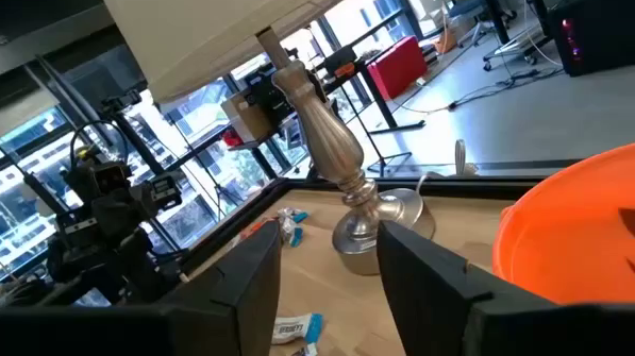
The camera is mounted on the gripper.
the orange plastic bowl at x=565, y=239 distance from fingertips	0.17 m
